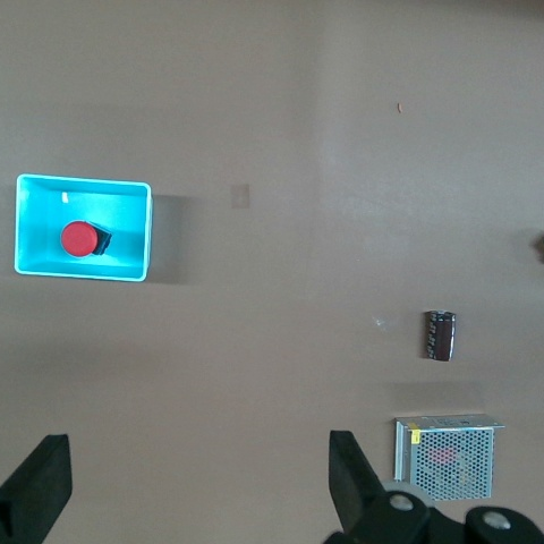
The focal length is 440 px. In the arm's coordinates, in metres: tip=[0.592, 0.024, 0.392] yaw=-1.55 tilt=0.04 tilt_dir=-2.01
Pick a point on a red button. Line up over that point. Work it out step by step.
Red button: pixel (79, 237)
Going straight down, the gripper lands at: (211, 292)
Error right in the picture ≈ -0.138 m
Error up in the picture ≈ 0.074 m
Picture right, in the arm's axes = (cos(yaw), sin(yaw)) = (cos(-1.55), sin(-1.55)) = (0.021, -1.000)
Picture up, in the arm's axes = (-sin(yaw), cos(yaw)) = (1.000, 0.021)
Move = error right · picture right + error up · picture up = -0.138 · (0.021, -1.000) + 0.074 · (1.000, 0.021) = (0.071, 0.140) m
New position = tip + move = (0.592, 0.024) + (0.071, 0.140) = (0.663, 0.164) m
Distance to move = √(0.071² + 0.140²) = 0.157 m
Lined up to begin with (within 0.02 m)? 0.157 ≥ 0.02, so no
